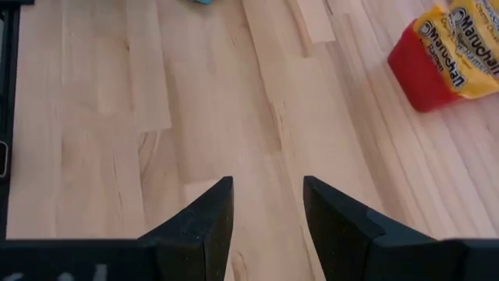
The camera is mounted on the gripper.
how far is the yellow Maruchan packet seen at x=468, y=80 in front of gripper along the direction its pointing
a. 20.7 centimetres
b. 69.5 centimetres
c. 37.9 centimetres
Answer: a.
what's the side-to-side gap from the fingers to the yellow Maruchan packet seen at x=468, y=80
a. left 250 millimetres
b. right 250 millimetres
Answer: b.
